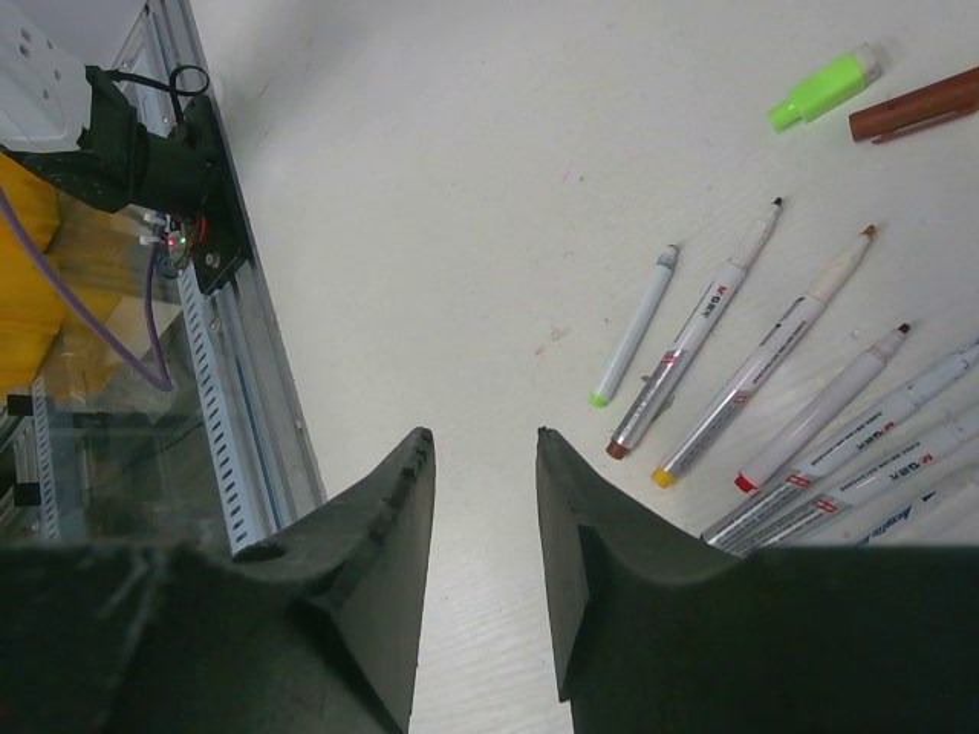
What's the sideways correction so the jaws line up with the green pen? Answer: right 13.6 cm
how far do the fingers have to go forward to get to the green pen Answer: roughly 15.2 cm
